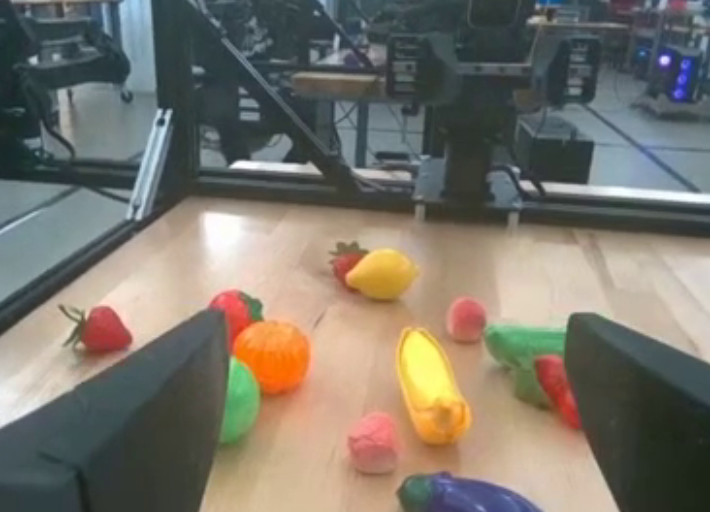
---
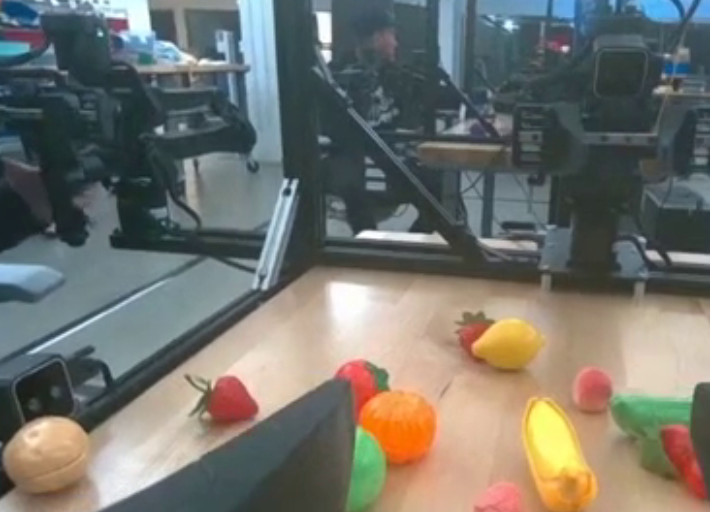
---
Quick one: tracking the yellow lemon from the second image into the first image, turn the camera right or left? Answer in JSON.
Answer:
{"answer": "left"}
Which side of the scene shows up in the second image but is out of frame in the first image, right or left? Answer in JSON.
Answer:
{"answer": "left"}
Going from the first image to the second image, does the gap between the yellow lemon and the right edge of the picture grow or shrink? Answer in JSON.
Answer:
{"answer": "shrink"}
